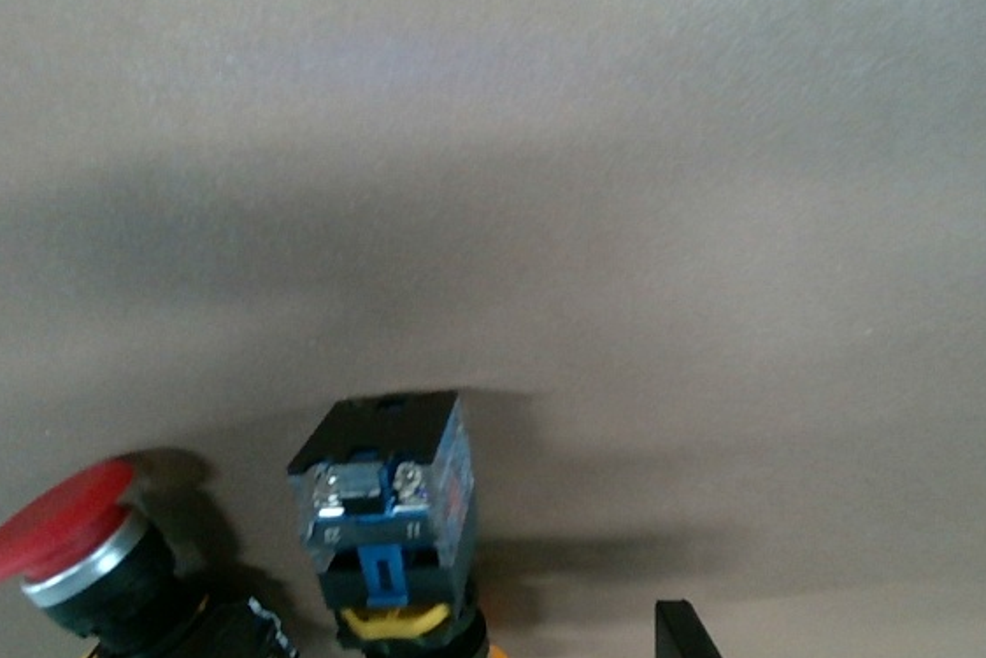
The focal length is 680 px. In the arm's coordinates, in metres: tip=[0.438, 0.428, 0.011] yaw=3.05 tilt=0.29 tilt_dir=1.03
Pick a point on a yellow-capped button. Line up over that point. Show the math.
Yellow-capped button: pixel (395, 558)
Spot straight below the gripper: (455, 614)
Offset right in the image: about -0.007 m
Offset up in the image: about 0.032 m
Image right, in the arm's axes = (cos(yaw), sin(yaw)) = (cos(3.05), sin(3.05)) = (-0.996, 0.091)
Image up, in the arm's axes = (-sin(yaw), cos(yaw)) = (-0.091, -0.996)
Move = offset right * image right + offset up * image up = -0.007 * (-0.996, 0.091) + 0.032 * (-0.091, -0.996) = (0.004, -0.033) m
Target = tip + move = (0.438, 0.428) + (0.004, -0.033) = (0.442, 0.395) m
Length of the move = sqrt(0.004^2 + (-0.033)^2) = 0.033 m
Lined up already (within 0.02 m)? 0.033 >= 0.02, so no
